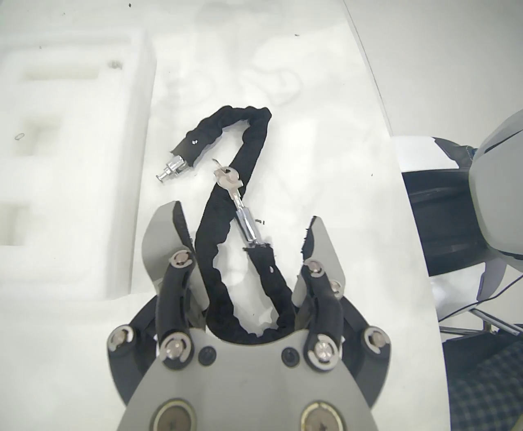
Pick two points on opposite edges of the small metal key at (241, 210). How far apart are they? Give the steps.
Actual span ≈ 9.2 cm
Endpoints: (222, 166), (256, 244)
Apparent span = √((256 - 222)² + (244 - 166)²) = 85 px
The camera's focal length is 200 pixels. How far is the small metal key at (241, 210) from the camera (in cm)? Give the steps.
Distance from the camera = focal length × actual span / apparent span = 200 × 9.2 / 85 = 21.6 cm
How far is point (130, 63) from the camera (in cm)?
21.4
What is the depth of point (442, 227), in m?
0.553
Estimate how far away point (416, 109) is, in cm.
111.8
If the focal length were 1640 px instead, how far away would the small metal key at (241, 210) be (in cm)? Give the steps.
Distance from the camera = focal length × actual span / apparent span = 1640 × 9.2 / 85 = 177.5 cm
